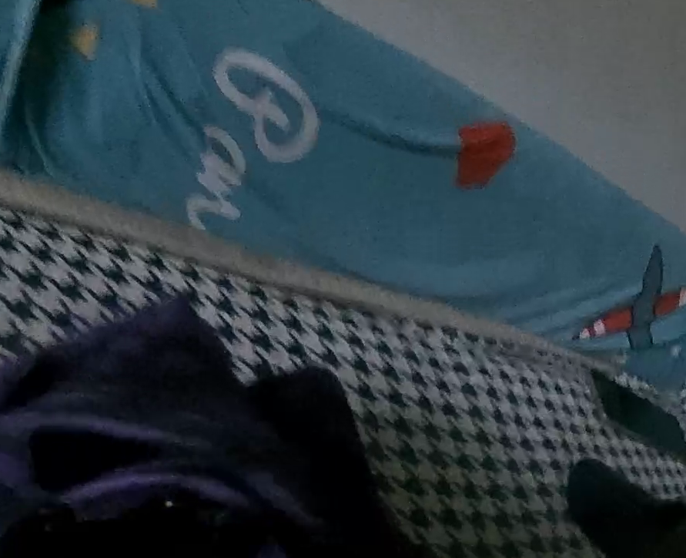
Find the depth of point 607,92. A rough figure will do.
51 cm.
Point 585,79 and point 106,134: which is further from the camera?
Point 585,79.
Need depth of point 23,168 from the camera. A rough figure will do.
33 cm.
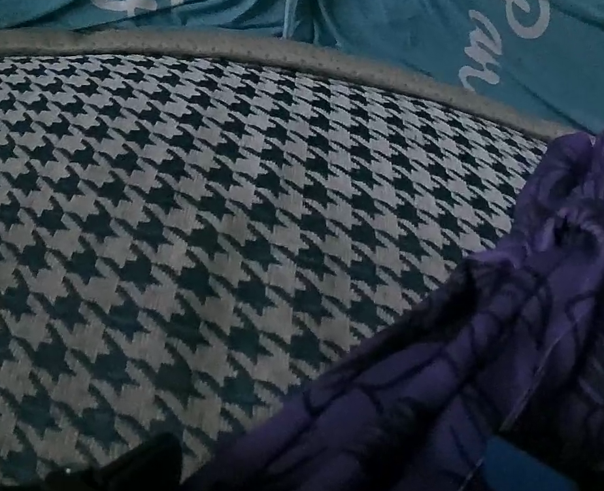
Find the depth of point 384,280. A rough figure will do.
22 cm.
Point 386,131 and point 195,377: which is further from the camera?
Point 386,131.
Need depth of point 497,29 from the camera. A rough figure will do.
35 cm.
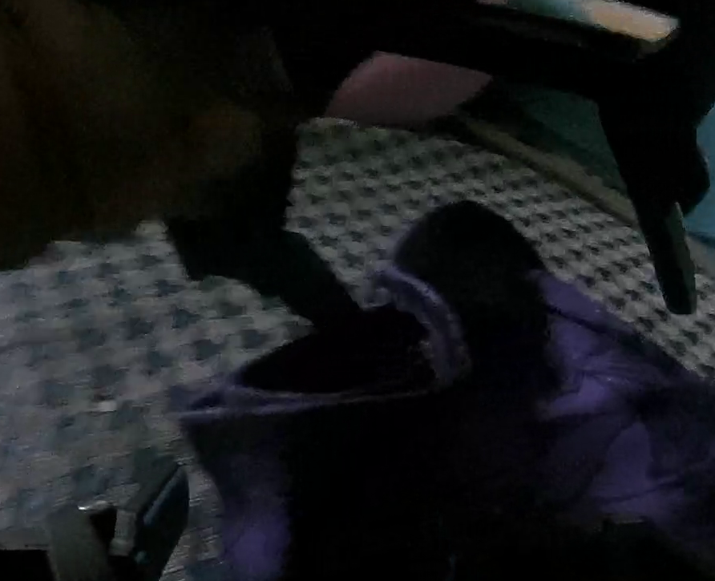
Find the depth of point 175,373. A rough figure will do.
22 cm.
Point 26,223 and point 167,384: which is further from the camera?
Point 167,384.
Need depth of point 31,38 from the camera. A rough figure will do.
6 cm.
